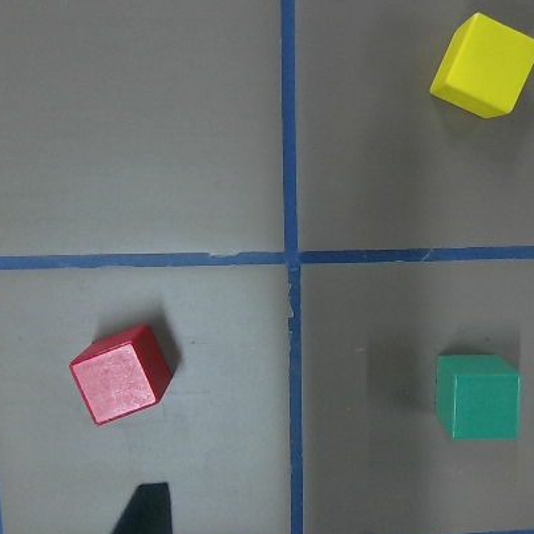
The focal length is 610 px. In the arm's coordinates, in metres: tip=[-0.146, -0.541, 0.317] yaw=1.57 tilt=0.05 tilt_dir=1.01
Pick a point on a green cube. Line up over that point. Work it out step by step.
Green cube: at (478, 388)
Where the gripper would land: (304, 291)
Error right in the picture ≈ 0.122 m
Error up in the picture ≈ -0.065 m
Picture right, in the arm's axes = (cos(yaw), sin(yaw)) = (cos(1.57), sin(1.57)) = (0.001, 1.000)
Picture up, in the arm's axes = (-sin(yaw), cos(yaw)) = (-1.000, 0.001)
Move = error right × picture right + error up × picture up = 0.122 × (0.001, 1.000) + (-0.065) × (-1.000, 0.001) = (0.065, 0.122) m
New position = tip + move = (-0.146, -0.541) + (0.065, 0.122) = (-0.081, -0.419) m
Length of the move = √(0.065² + 0.122²) = 0.138 m
Lined up to begin with (within 0.02 m)? 0.138 ≥ 0.02, so no
